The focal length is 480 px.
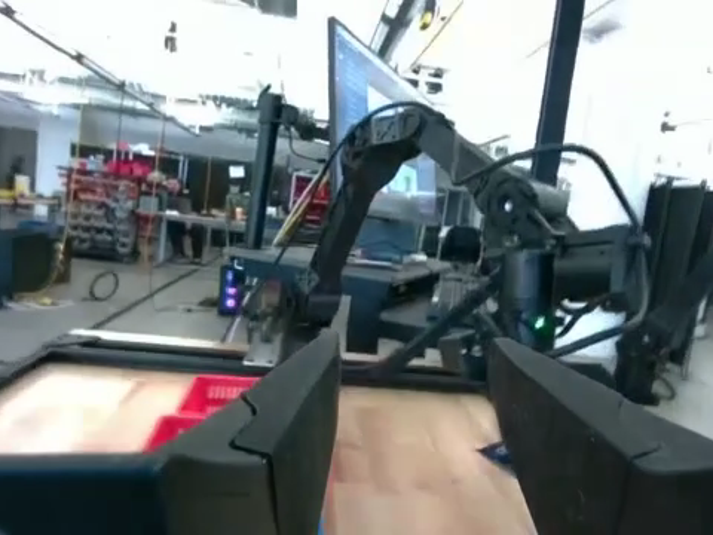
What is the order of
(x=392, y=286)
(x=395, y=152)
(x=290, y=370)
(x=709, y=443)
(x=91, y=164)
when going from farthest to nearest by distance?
1. (x=91, y=164)
2. (x=392, y=286)
3. (x=395, y=152)
4. (x=290, y=370)
5. (x=709, y=443)

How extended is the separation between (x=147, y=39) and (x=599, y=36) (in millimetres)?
3331

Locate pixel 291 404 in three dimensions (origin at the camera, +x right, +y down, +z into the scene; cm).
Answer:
(-0.9, 2.0, 7.1)

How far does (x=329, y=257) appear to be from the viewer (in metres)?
0.684

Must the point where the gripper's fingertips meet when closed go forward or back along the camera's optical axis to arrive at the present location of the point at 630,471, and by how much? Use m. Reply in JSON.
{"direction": "back", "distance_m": 0.052}

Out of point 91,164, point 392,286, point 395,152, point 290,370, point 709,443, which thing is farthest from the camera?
point 91,164

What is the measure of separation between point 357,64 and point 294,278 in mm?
312

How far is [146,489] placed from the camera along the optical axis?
3.5 cm

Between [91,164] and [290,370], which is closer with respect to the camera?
[290,370]

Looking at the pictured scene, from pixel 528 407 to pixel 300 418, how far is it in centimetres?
4.2

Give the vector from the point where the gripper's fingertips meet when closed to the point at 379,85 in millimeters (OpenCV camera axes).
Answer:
(18, -265, 538)

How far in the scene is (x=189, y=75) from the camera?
3.848 meters

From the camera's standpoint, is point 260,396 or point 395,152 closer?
point 260,396

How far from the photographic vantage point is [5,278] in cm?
317.3

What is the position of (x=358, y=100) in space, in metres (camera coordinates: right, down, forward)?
(0.003, -0.218, 0.629)

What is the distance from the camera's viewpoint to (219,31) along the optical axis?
377.2 cm

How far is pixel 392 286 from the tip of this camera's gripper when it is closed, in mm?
833

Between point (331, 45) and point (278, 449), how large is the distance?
61.3 cm

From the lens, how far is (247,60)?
3.862 m

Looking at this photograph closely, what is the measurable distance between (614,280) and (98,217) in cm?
420.4

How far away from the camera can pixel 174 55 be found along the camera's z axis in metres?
3.782

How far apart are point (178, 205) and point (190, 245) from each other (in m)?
0.360

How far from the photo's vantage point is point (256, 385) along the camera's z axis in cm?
7.9

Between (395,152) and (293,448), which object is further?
(395,152)

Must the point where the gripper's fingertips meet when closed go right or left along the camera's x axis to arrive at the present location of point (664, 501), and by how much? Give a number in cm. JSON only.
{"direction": "right", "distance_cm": 2.0}

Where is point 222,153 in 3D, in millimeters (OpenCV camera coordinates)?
(-1122, -951, 4066)

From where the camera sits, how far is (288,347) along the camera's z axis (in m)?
0.689
